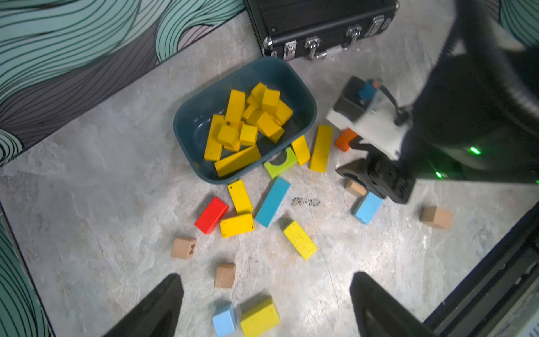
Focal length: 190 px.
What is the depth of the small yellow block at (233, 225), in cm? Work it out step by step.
Actual size ≈ 5.7 cm
Opposite edges: (220, 229), (253, 221)
Size in pixels = √((253 − 220)² + (229 − 221)²) = 34 px
Depth = focal length × actual size ÷ size in pixels = 190 × 5.7 ÷ 34 = 31.9 cm
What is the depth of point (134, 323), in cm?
6.3
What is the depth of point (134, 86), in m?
0.420
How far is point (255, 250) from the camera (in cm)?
34.7
